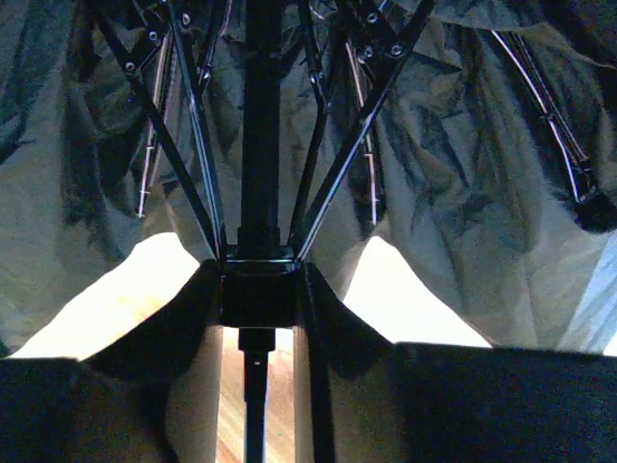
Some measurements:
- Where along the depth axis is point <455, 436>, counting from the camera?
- 3.5 centimeters
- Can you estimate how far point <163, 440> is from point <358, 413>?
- 2.7 centimeters
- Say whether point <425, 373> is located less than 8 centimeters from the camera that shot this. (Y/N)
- Y
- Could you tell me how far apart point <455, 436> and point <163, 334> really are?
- 6.5 centimeters
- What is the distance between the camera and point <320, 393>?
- 7.2 centimeters
